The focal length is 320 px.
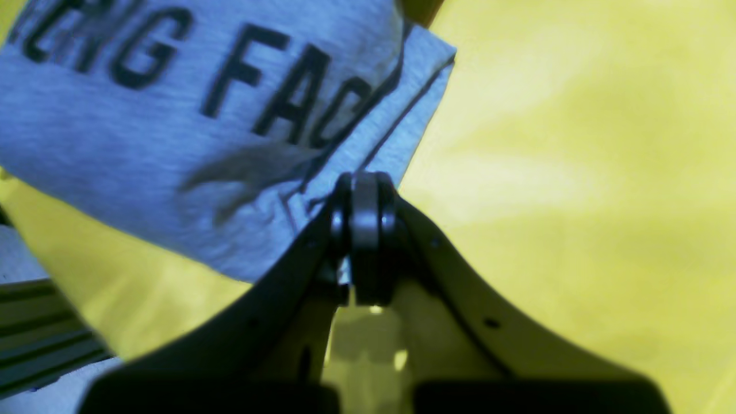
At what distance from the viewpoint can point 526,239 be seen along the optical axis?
14.8cm

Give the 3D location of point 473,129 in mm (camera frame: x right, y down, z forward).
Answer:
(51, -38, 154)

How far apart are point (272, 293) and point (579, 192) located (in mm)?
147

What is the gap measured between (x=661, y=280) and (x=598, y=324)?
0.035m

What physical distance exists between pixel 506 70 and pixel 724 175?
113 mm

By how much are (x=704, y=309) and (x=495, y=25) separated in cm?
16.6

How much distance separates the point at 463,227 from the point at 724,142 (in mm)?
129

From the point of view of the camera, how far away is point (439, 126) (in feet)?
0.508

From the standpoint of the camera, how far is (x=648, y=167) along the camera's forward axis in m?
0.147

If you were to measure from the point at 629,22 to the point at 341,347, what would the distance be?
0.211 m

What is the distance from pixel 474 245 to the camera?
0.489 ft

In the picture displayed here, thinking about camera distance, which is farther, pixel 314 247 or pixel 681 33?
pixel 681 33

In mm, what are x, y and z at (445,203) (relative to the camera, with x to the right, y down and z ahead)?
(37, -2, 152)

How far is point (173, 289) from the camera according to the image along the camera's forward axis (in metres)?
0.161

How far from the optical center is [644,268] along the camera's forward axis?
144mm

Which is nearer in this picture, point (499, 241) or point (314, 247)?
point (314, 247)

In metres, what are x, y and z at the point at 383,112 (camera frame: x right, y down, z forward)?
(0.007, -0.046, 0.154)

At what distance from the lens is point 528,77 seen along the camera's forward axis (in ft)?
0.503

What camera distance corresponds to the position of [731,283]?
0.142 metres

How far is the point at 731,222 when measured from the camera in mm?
144

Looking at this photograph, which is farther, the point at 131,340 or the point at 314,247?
the point at 131,340
